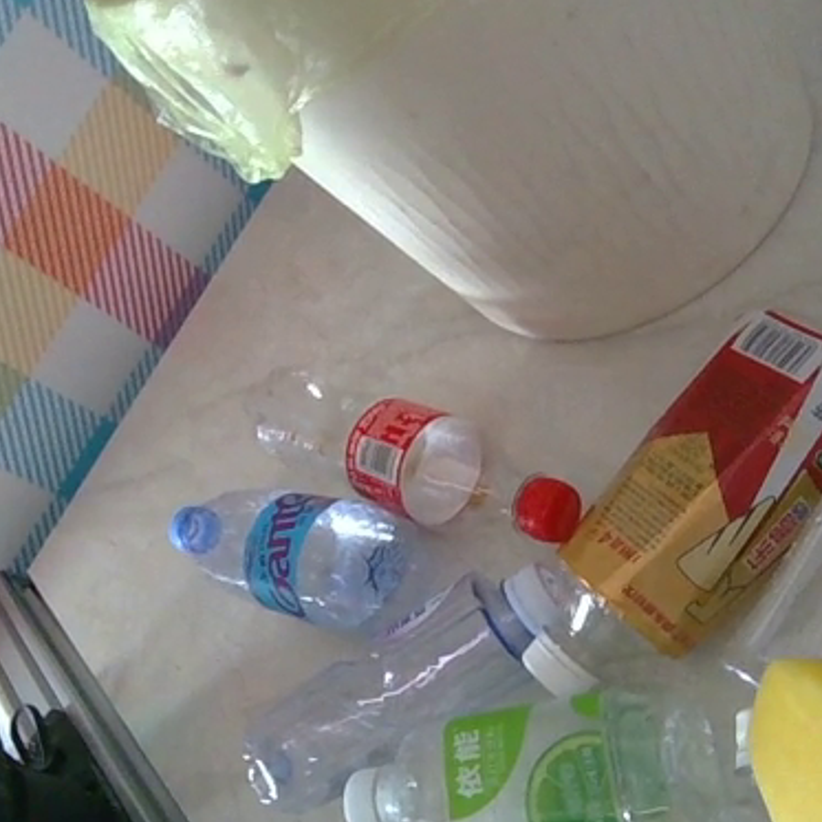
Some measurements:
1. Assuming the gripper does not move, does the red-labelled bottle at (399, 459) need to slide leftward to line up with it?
Yes
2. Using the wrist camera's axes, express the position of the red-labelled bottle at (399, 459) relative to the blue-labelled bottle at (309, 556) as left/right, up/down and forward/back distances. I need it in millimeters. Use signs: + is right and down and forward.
(47, -51, -1)
